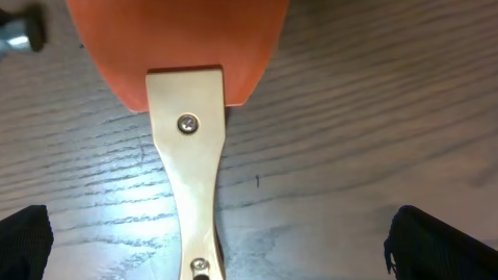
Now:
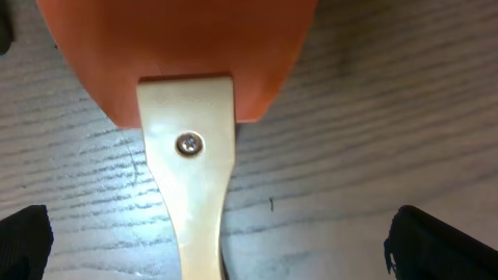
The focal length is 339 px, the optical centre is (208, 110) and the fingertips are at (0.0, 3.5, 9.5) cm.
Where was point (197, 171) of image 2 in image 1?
[194, 147]
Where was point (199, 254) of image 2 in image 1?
[196, 222]
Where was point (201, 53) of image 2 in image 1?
[197, 49]
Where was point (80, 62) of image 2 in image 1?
[102, 58]
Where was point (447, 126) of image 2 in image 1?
[400, 111]
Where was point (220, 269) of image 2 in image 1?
[215, 239]
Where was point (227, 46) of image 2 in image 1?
[217, 43]
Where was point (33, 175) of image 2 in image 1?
[55, 156]
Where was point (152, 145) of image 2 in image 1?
[157, 125]
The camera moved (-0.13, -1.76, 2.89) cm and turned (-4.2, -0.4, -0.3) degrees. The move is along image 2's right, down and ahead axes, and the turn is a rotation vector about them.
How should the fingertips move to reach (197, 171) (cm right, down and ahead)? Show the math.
Match in image 1: (194, 147)
Lens distortion: small
Without the rotation = (194, 147) rotated by (4.2, 0.4, 0.3) degrees = (196, 122)
Shift in y = 122 - 171 = -49 px
Pixels from centre = 122 - 110 = 12 px
Depth = (focal length * move down - pixels from centre * move ahead) / shift = (339 * (-1.76) - 12 * 2.89) / (-49) = (-596.64 - 34.68) / (-49) = -631.32 / (-49) = 12.9 cm
Right of the camera = (x - centre x) * depth / focal length = (197 - 208) * 12.9 / 339 = -0.4 cm
Down from the camera = (y - centre y) * depth / focal length = (171 - 110) * 12.9 / 339 = 2.3 cm
Offset = (right, down, depth) - fingertips = (-0.4, 2.3, 12.9) - (0.0, 3.5, 9.5) = (-0.4, -1.2, 3.4) cm
If I closed now, would that point be between the fingertips? no
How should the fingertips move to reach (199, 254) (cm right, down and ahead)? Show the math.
Match in image 1: (196, 222)
Lens distortion: small
Without the rotation = (196, 222) rotated by (4.2, 0.4, 0.3) degrees = (198, 195)
Shift in y = 195 - 254 = -59 px
Pixels from centre = 195 - 110 = 85 px
Depth = (focal length * move down - pixels from centre * move ahead) / shift = (339 * (-1.76) - 85 * 2.89) / (-59) = (-596.64 - 245.65) / (-59) = -842.29 / (-59) = 14.3 cm
Right of the camera = (x - centre x) * depth / focal length = (199 - 208) * 14.3 / 339 = -0.4 cm
Down from the camera = (y - centre y) * depth / focal length = (254 - 110) * 14.3 / 339 = 6.1 cm
Offset = (right, down, depth) - fingertips = (-0.4, 6.1, 14.3) - (0.0, 3.5, 9.5) = (-0.4, 2.6, 4.8) cm
If I closed now, would that point be between the fingertips? no
